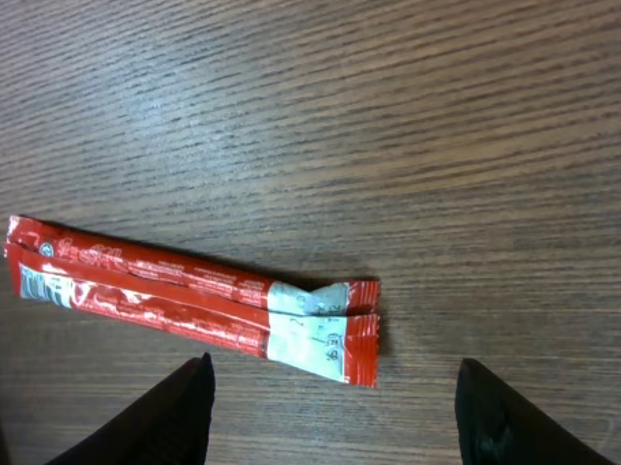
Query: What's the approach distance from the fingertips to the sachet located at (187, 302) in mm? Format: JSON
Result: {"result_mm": 52}
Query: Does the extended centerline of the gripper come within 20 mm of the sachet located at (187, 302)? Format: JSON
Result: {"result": false}
